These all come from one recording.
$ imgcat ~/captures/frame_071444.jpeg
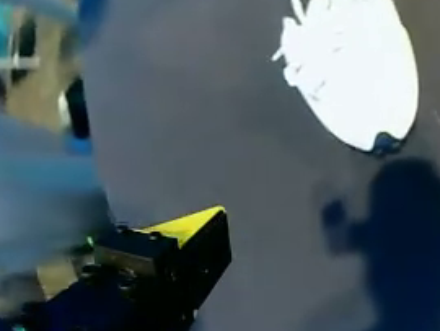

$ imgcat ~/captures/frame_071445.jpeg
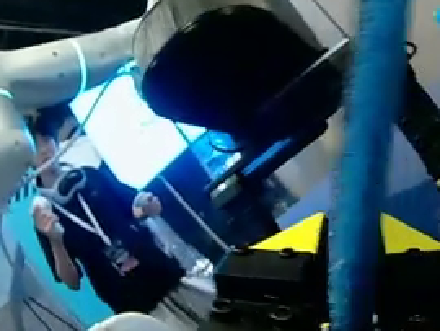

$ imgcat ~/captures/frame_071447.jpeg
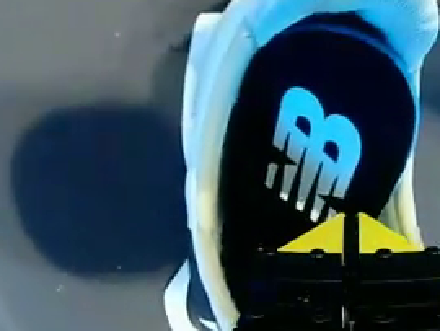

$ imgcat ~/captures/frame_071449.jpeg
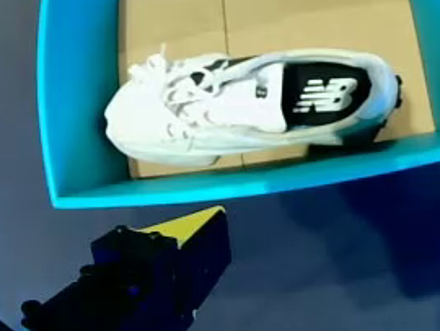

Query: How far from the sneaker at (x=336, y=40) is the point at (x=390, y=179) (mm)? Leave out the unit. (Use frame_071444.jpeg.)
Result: 138
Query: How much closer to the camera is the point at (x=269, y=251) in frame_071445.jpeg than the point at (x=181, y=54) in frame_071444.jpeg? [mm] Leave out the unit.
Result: 291
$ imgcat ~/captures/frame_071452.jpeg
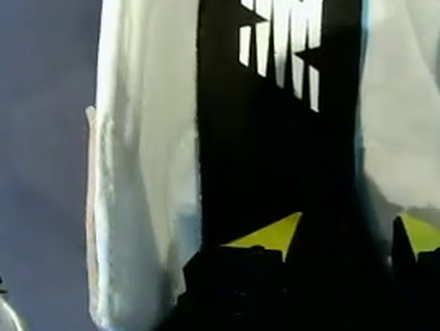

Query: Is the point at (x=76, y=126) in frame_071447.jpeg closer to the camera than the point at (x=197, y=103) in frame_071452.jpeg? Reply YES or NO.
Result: NO
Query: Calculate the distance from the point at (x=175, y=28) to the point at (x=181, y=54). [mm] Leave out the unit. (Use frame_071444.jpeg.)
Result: 36
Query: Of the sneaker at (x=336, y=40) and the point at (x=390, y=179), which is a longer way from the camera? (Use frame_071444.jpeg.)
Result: point at (x=390, y=179)
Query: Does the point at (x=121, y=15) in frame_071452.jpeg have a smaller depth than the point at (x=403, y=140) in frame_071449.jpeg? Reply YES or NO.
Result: YES
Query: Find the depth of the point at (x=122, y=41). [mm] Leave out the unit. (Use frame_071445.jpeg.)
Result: 605
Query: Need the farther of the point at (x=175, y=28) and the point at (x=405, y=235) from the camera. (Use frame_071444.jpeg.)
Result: point at (x=175, y=28)
